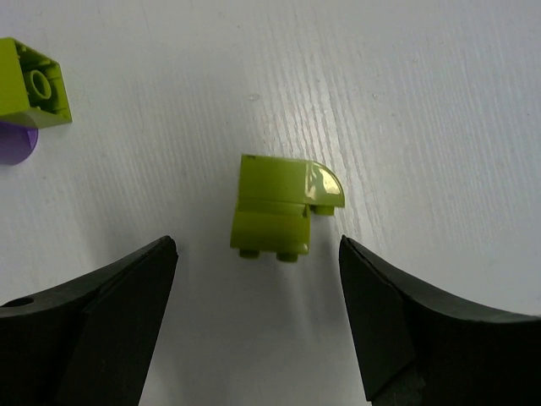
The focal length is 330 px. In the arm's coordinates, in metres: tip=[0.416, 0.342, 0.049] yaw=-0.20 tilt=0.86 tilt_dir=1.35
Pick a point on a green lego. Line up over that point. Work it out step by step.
Green lego: pixel (32, 92)
Spot straight below the gripper: (256, 244)
Error right in the image ≈ -0.103 m
Error up in the image ≈ 0.068 m
Image right, in the arm's axes = (cos(yaw), sin(yaw)) = (cos(-0.20), sin(-0.20)) = (0.980, -0.199)
Image up, in the arm's axes = (-sin(yaw), cos(yaw)) = (0.199, 0.980)
Move = error right × image right + error up × image up = -0.103 × (0.980, -0.199) + 0.068 × (0.199, 0.980) = (-0.087, 0.087) m
New position = tip + move = (0.416, 0.342) + (-0.087, 0.087) = (0.329, 0.429) m
Length of the move = √((-0.087)² + 0.087²) = 0.123 m
Lined up already (within 0.02 m)? 0.123 ≥ 0.02, so no
